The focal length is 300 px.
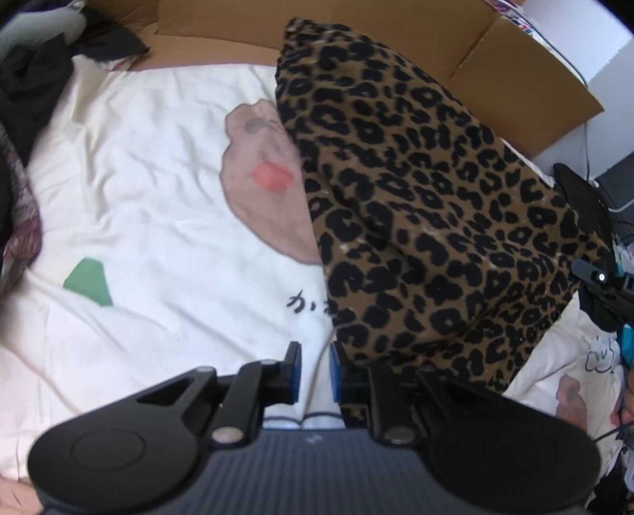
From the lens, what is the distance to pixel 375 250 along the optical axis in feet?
0.719

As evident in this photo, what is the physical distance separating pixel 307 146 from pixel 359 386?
0.215m

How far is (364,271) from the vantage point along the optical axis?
8.38 inches

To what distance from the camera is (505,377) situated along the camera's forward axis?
21.5 centimetres

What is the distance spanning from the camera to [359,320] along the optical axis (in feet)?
0.657

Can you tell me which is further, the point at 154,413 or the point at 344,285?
the point at 344,285

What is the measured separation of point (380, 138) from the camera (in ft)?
0.825

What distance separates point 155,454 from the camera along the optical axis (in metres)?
0.045

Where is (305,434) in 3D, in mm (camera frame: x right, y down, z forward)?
(-2, 36, 59)

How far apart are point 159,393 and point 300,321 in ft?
0.466

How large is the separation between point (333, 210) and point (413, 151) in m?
0.110

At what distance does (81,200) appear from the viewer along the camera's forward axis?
0.187m

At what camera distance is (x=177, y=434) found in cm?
5.3

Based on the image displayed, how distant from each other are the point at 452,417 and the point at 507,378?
0.222 meters

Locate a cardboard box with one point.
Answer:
[495, 59]

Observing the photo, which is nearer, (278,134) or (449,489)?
(449,489)

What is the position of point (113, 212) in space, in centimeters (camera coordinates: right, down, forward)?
(-16.4, -5.1, 19.5)

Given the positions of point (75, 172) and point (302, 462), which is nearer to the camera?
point (302, 462)

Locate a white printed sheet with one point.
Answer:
[150,206]

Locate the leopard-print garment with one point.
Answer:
(416, 206)
